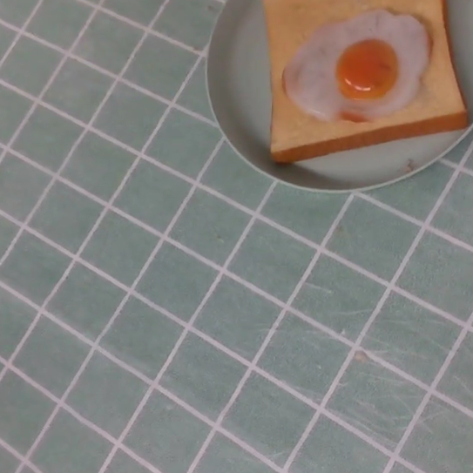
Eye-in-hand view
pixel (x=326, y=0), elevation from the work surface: 22 millimetres.
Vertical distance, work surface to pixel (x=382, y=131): 19 millimetres.
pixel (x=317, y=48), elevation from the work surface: 26 millimetres.
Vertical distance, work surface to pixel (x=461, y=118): 18 millimetres.
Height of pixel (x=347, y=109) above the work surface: 25 millimetres.
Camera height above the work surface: 436 millimetres.
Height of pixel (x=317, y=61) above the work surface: 26 millimetres.
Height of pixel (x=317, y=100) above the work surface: 26 millimetres.
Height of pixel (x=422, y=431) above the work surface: 0 millimetres.
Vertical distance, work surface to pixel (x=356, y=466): 0 millimetres.
